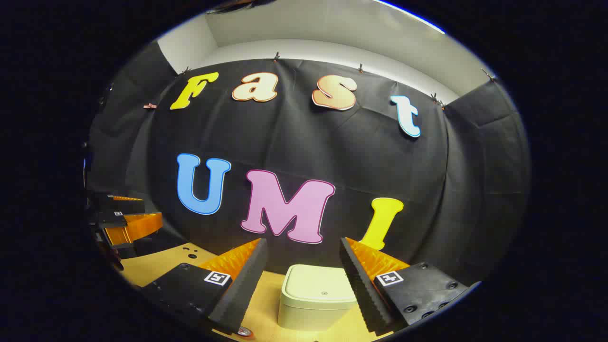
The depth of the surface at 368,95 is 59.0cm.
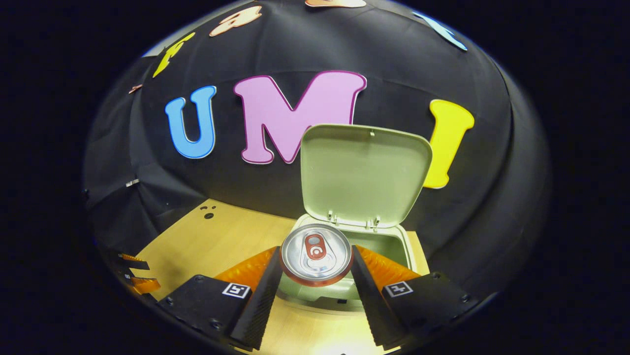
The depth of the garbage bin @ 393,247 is 25.7cm.
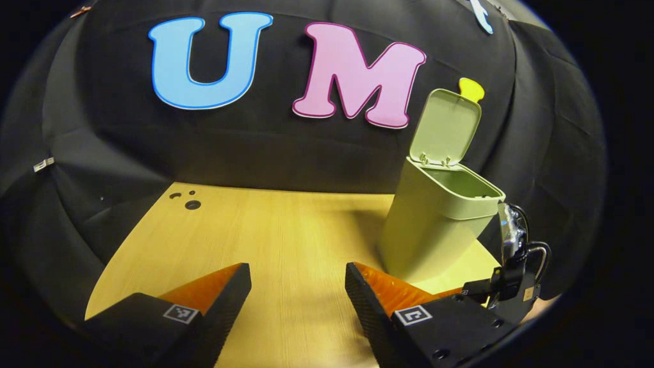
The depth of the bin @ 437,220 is 31.6cm.
